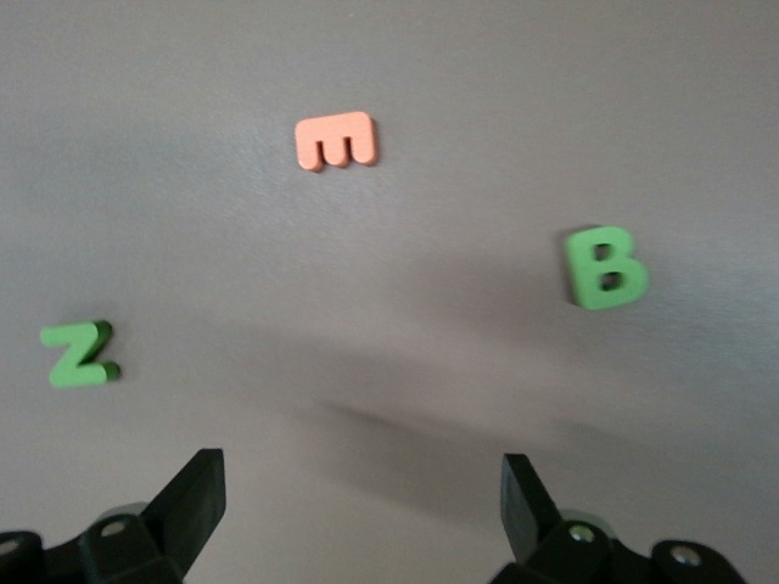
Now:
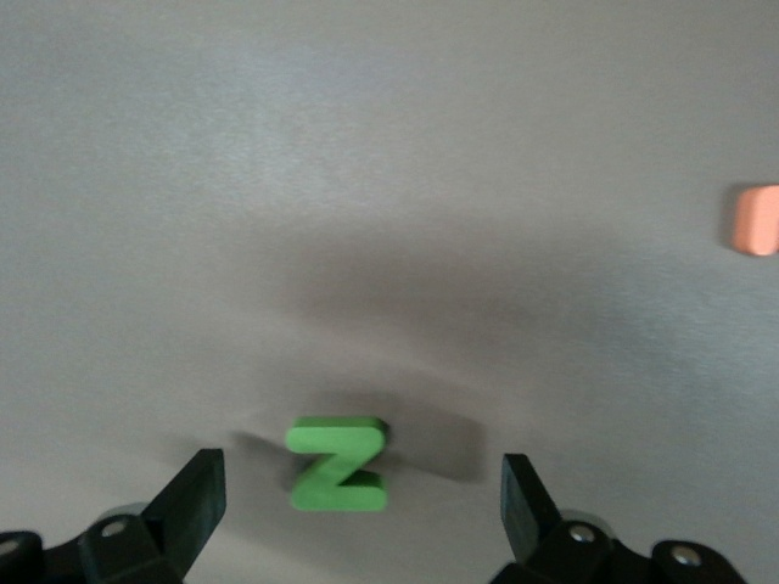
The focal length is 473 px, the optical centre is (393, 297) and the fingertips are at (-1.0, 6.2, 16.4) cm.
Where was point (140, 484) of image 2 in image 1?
out of view
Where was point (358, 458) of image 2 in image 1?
[84, 346]
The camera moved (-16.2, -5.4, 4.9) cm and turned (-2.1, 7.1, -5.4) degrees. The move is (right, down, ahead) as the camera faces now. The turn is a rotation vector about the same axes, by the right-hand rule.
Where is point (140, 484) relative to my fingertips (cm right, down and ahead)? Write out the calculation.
Same point in image 1: out of view, so can't triangulate
Estimated depth ≈ 16.3 cm
Right of the camera = (x - centre x) × depth / focal length = (140 - 393) × 16.3 / 473 = -8.7 cm
Down from the camera = (y - centre y) × depth / focal length = (484 - 297) × 16.3 / 473 = 6.4 cm
Offset = (right, down, depth) - fingertips = (-8.7, 6.4, 16.3) - (-1.0, 6.2, 16.4) = (-7.7, 0.2, -0.1) cm
Would the fingertips close on that exact spot? no
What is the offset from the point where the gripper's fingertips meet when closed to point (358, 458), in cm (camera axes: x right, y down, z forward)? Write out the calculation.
Same point in image 1: (84, 346)
Lens distortion: small
Corrected for the turn = (84, 346) rotated by (2.1, -7.1, 5.4) degrees = (-9, 297)
Disparity in x = -9 - 358 = -367 px
Pixels from centre = -9 - 393 = -402 px
Depth = (focal length × move right - pixels from centre × move ahead) / disparity = (473 × (-16.2) - (-402) × 4.9) / (-367) = (-7662.6 - (-1969.8)) / (-367) = -5692.8 / (-367) = 15.5 cm
Right of the camera = (x - centre x) × depth / focal length = (358 - 393) × 15.5 / 473 = -1.1 cm
Down from the camera = (y - centre y) × depth / focal length = (458 - 297) × 15.5 / 473 = 5.3 cm
Offset = (right, down, depth) - fingertips = (-1.1, 5.3, 15.5) - (-1.0, 6.2, 16.4) = (-0.1, -0.9, -0.9) cm
Would the fingertips close on that exact spot? maybe
